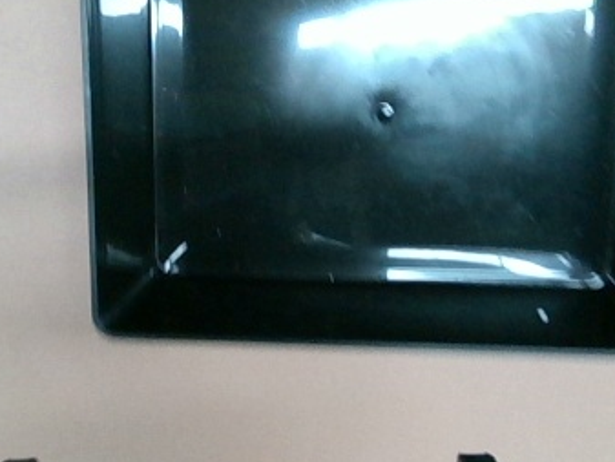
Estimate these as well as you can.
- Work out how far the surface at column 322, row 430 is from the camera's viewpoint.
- ~0.500 m
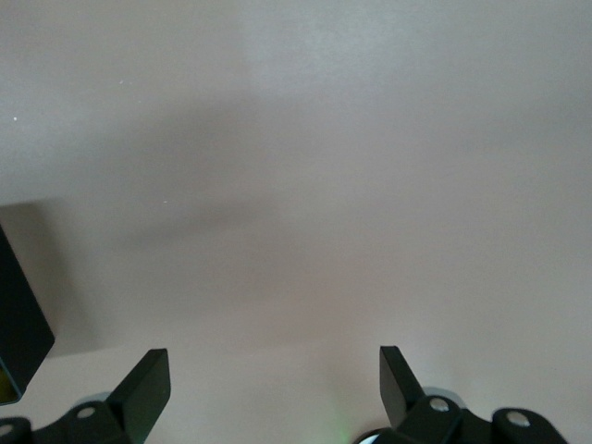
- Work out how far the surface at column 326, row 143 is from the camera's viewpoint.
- ~0.468 m
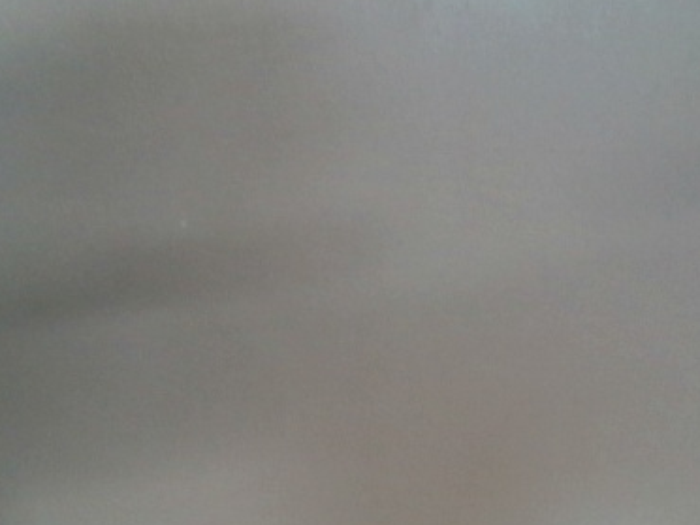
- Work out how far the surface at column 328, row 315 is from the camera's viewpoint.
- ~0.457 m
